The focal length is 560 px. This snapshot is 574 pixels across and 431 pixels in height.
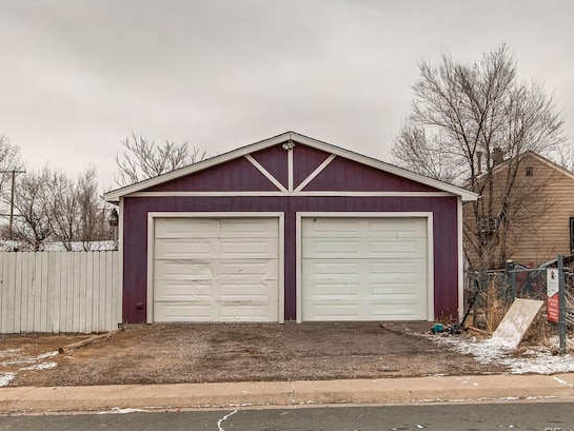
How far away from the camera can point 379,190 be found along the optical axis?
12.7 metres

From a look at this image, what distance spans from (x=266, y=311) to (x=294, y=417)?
6.65 metres

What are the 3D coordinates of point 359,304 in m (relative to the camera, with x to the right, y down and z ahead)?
(1.62, 1.98, 12.54)

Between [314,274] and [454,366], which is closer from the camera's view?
[454,366]

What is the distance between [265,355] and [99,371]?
8.20 ft

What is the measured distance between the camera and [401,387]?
666cm

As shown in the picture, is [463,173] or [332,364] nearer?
[332,364]

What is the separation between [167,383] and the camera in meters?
7.04

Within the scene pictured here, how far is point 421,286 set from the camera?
1262 centimetres

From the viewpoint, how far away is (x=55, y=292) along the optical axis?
11.9m

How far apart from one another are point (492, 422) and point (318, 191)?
7608 millimetres

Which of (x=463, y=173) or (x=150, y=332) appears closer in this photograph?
(x=150, y=332)

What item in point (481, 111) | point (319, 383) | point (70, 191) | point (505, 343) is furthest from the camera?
point (70, 191)

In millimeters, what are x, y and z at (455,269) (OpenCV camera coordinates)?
(3784, 1207, 12629)

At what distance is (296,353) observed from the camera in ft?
29.2

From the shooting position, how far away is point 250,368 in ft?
25.7

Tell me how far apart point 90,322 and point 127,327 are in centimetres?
81

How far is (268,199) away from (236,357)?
4.68 metres

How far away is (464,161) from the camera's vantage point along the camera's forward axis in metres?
21.6

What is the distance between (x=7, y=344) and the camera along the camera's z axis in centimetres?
1041

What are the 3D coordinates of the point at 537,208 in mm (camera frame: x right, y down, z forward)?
(9647, -283, 21713)

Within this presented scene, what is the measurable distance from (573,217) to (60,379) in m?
21.3

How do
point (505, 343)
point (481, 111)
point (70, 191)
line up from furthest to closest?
point (70, 191) > point (481, 111) > point (505, 343)
